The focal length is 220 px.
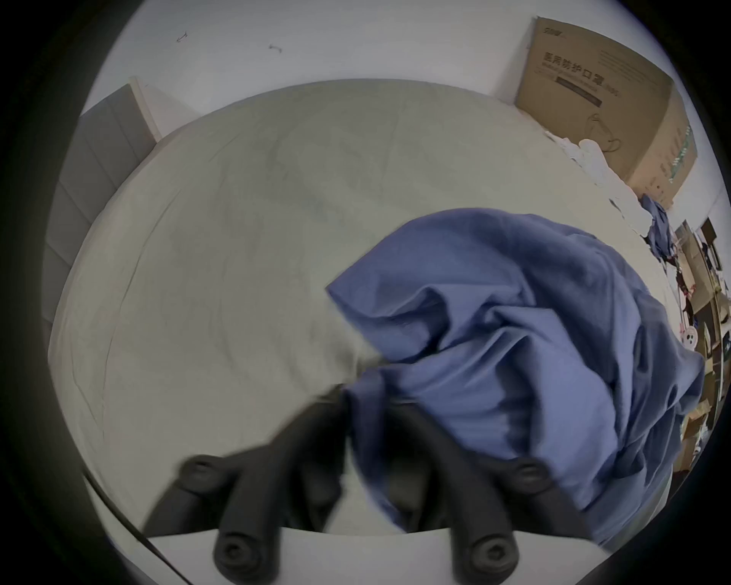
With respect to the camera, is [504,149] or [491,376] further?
[504,149]

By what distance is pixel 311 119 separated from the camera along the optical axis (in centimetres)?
27.2

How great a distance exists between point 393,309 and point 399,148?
0.677ft

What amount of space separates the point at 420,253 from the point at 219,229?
0.175 metres

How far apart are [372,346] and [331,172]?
17.3cm

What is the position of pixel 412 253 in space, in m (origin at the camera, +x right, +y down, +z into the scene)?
(0.031, -0.026, 0.139)

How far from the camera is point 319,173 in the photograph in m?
0.193

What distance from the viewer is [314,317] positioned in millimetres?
129

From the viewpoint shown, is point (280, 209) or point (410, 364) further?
point (280, 209)

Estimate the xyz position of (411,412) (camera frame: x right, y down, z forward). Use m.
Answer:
(0.018, 0.048, 0.077)

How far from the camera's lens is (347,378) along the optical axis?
0.113 meters

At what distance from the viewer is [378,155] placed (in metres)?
0.209

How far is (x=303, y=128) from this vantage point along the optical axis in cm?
25.3

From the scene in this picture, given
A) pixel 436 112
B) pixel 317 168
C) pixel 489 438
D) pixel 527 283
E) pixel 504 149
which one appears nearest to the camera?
pixel 489 438

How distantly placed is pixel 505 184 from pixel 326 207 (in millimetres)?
206

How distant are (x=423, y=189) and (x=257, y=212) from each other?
153 mm

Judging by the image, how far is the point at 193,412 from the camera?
98mm

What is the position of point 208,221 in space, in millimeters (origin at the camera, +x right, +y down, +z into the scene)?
(-156, -71, 169)

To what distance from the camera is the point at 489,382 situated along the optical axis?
0.105m

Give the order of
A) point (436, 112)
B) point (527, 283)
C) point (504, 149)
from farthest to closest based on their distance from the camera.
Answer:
point (436, 112) → point (504, 149) → point (527, 283)

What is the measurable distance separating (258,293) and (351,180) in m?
0.132

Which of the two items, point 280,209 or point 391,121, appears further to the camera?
point 391,121

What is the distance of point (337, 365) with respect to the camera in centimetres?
11.6
